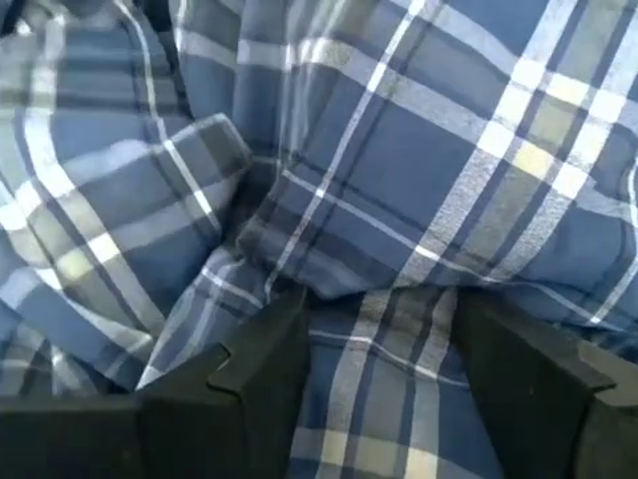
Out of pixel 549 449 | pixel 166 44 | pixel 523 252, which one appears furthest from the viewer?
pixel 166 44

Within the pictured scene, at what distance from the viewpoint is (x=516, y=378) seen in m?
0.076

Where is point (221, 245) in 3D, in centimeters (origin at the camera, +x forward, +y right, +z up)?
(10.5, -2.3, -0.1)

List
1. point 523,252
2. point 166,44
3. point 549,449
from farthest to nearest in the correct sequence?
1. point 166,44
2. point 523,252
3. point 549,449

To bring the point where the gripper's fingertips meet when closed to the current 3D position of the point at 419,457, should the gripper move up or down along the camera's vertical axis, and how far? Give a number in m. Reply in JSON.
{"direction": "down", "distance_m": 0.030}

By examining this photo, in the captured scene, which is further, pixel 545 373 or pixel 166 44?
pixel 166 44

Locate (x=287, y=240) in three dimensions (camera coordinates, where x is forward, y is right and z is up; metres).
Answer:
(0.096, -0.007, 0.000)

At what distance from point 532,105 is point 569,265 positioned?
0.116 feet

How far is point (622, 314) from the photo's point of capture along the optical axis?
93mm

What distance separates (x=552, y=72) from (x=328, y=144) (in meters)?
0.048

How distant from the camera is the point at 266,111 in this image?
9.9 cm

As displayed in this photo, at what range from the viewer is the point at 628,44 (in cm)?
8.4

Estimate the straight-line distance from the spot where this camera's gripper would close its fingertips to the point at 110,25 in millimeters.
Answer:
101

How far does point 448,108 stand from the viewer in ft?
0.274

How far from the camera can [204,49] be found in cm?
10.2

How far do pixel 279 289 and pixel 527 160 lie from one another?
0.062 metres

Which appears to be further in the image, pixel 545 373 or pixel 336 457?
pixel 336 457

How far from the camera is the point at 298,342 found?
92mm

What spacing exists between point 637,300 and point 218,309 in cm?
9.5

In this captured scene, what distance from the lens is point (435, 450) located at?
95 millimetres

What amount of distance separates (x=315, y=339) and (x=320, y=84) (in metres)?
0.058

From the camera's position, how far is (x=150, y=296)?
0.101 meters

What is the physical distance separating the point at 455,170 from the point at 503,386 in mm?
43

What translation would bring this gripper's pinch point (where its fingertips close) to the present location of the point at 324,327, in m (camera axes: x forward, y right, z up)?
(-0.004, -0.015, -0.003)

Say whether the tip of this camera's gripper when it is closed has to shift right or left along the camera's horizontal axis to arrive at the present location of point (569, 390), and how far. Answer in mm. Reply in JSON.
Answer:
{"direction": "right", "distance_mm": 21}

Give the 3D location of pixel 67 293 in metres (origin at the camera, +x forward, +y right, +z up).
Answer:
(0.097, -0.055, -0.012)

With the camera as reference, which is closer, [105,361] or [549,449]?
[549,449]
